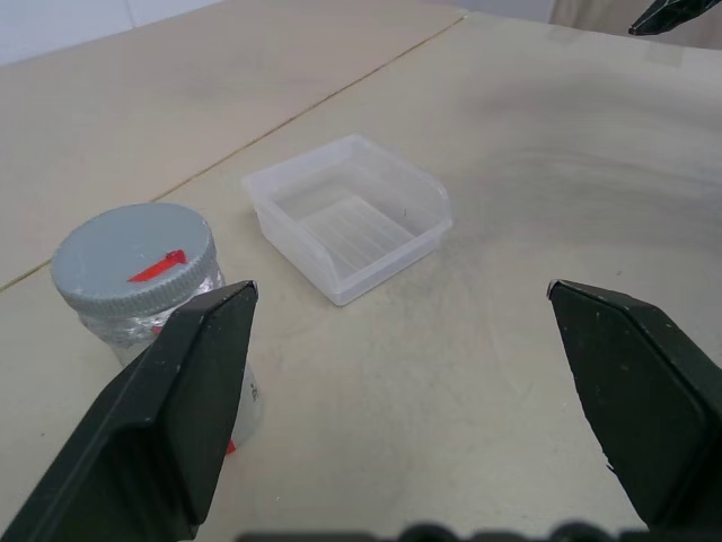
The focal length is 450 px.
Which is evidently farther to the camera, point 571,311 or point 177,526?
point 571,311

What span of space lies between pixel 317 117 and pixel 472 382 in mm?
303

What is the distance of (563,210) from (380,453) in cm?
22.9

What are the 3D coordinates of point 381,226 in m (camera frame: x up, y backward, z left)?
(0.032, -0.308, -0.014)

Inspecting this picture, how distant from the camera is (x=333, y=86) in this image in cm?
47.2

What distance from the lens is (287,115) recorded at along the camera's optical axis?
0.421 m

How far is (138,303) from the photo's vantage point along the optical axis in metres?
0.130

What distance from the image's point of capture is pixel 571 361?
9.8cm

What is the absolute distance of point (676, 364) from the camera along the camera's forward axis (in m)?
0.065

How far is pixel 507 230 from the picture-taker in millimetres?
307

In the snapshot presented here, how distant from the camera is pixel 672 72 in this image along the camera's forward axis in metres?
0.516

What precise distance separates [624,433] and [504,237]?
9.41 inches

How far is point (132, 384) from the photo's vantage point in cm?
6.3

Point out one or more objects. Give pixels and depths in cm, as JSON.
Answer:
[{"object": "lid", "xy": [137, 258], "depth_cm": 13.8}]

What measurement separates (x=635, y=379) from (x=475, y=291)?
0.195 m

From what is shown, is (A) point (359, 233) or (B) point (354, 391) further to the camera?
(A) point (359, 233)

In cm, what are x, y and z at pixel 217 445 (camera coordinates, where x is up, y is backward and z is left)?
(-2.9, -7.4, 2.4)

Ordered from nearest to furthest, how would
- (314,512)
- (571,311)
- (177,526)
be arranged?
1. (177,526)
2. (571,311)
3. (314,512)
